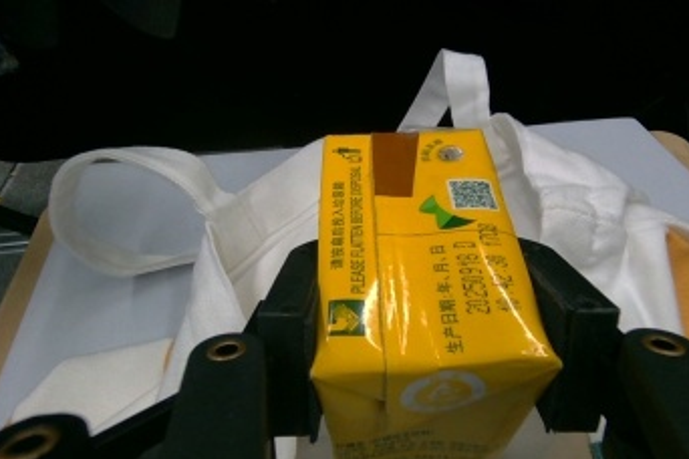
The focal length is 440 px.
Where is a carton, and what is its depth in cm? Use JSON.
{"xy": [438, 363], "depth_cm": 6.1}
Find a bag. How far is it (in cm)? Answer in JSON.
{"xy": [577, 210], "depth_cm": 15.9}
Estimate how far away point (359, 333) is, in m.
0.063
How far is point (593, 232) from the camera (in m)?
0.159
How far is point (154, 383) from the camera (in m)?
0.202
